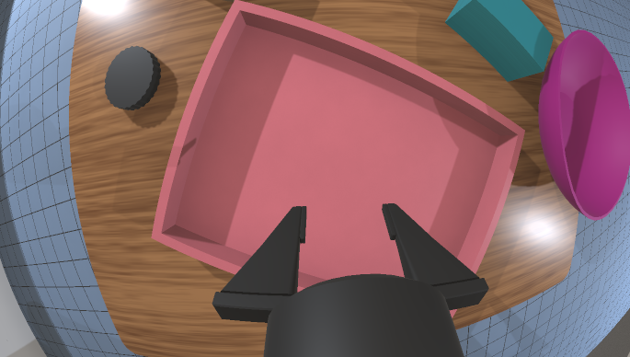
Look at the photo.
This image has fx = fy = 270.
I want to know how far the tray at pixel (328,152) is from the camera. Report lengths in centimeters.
The depth is 19 centimeters.
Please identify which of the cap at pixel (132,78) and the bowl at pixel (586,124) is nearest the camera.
The cap sits closer.
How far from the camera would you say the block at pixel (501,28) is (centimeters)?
The block at pixel (501,28) sits about 14 centimeters away.
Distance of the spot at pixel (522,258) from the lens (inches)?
The camera is 8 inches from the spot at pixel (522,258).
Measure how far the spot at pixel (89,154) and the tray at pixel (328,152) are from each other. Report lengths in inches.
Roughly 8 inches in a straight line.
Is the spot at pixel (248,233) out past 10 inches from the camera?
No
